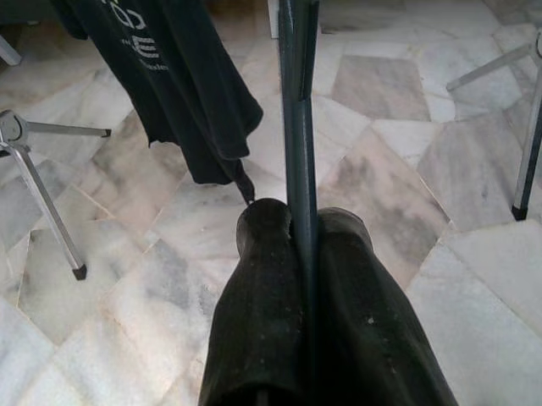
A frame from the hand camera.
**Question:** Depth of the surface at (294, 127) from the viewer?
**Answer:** 8.1 centimetres

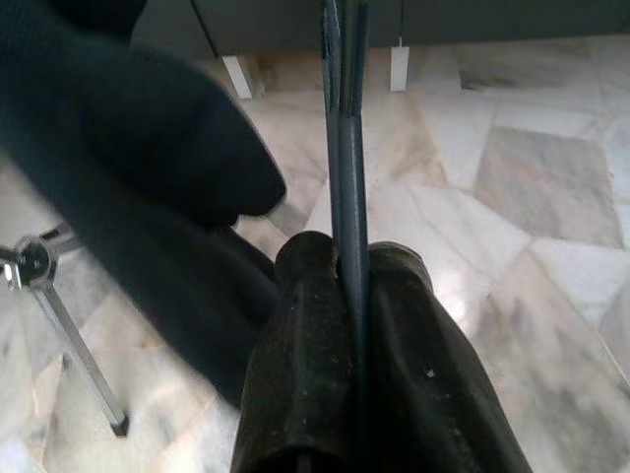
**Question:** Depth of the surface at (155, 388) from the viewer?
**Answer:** 78.6 centimetres

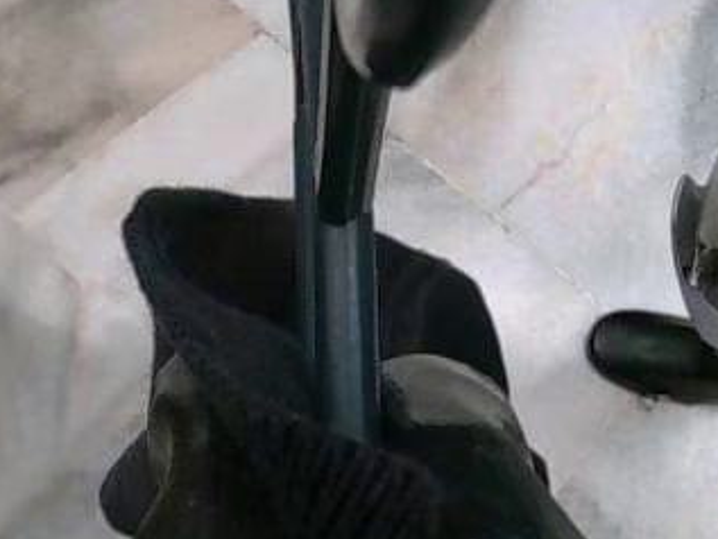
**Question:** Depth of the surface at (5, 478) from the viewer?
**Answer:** 82.9 centimetres

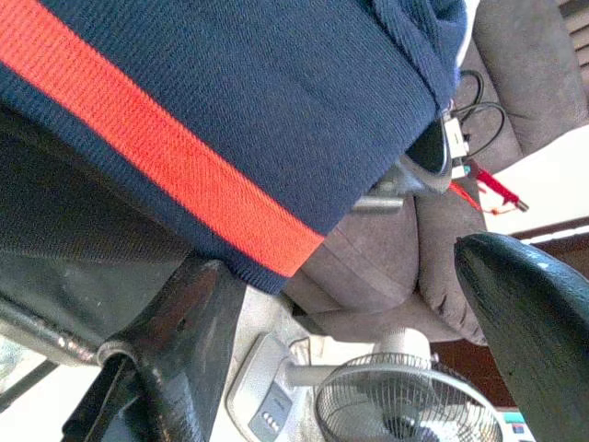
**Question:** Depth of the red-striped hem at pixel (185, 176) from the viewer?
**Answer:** 8.0 centimetres

